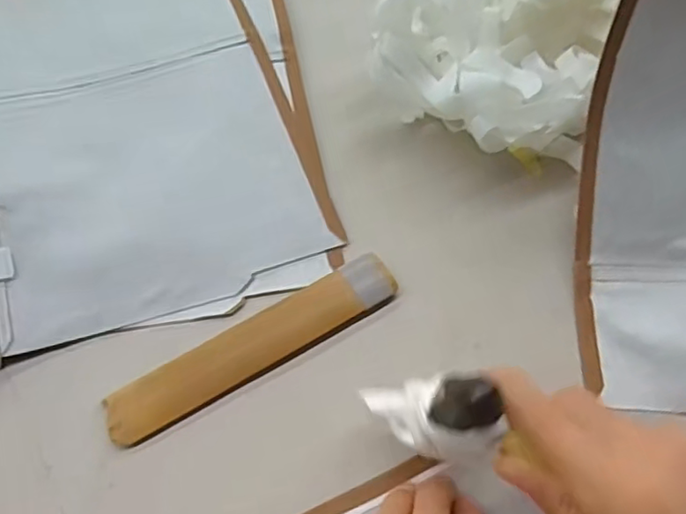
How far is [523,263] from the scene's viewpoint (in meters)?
0.37

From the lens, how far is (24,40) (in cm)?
44.0

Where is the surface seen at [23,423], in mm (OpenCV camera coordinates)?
(-171, 89, 315)

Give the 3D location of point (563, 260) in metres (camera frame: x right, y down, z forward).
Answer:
(0.130, 0.003, 0.368)

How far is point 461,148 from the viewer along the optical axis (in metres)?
0.42

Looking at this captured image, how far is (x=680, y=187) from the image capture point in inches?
13.98

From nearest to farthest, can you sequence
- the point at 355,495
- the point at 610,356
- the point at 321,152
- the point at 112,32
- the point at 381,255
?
1. the point at 355,495
2. the point at 610,356
3. the point at 381,255
4. the point at 321,152
5. the point at 112,32

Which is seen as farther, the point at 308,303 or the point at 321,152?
the point at 321,152

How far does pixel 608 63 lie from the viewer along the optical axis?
0.34 m

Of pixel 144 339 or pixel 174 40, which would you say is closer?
pixel 144 339

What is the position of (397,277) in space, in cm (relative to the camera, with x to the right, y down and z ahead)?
(3.2, 1.3, 36.3)

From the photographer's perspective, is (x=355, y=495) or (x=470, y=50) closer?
(x=355, y=495)

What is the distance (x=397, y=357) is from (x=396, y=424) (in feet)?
0.18

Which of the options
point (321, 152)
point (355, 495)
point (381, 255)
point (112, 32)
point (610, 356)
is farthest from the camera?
point (112, 32)

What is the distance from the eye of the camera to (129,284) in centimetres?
35.3

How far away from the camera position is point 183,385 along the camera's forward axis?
32.3 cm

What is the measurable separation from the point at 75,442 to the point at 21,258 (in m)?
0.11

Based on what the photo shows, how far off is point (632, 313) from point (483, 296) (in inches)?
3.12

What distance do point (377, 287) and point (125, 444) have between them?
0.524 feet

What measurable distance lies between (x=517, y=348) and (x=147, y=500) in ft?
0.69

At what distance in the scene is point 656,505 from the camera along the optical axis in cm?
20.9

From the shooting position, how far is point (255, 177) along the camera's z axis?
15.38 inches

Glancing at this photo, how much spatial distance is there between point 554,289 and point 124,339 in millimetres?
248
